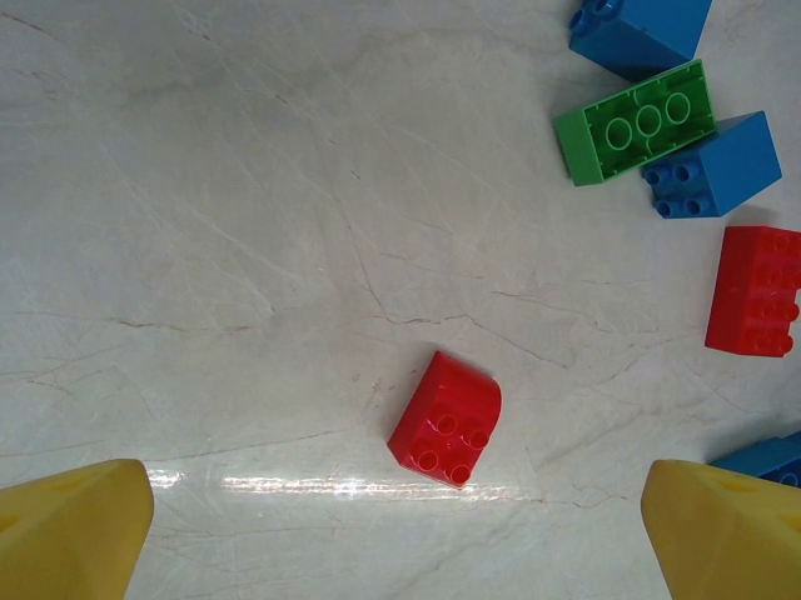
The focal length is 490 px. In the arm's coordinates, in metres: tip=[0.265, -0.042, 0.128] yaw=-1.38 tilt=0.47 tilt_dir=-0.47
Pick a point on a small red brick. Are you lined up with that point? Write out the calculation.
Small red brick: at (446, 418)
Spot straight below the gripper: (312, 366)
Error right in the picture ≈ 0.050 m
Error up in the picture ≈ -0.021 m
Picture right, in the arm's axes = (cos(yaw), sin(yaw)) = (cos(-1.38), sin(-1.38)) = (0.190, -0.982)
Picture up, in the arm's axes = (-sin(yaw), cos(yaw)) = (0.982, 0.190)
Move = error right · picture right + error up · picture up = 0.050 · (0.190, -0.982) + (-0.021) · (0.982, 0.190) = (-0.011, -0.053) m
Target = tip + move = (0.265, -0.042) + (-0.011, -0.053) = (0.254, -0.095) m
Distance to move = √((-0.011)² + (-0.053)²) = 0.054 m
Lined up (within 0.02 m)? 0.054 ≥ 0.02, so no
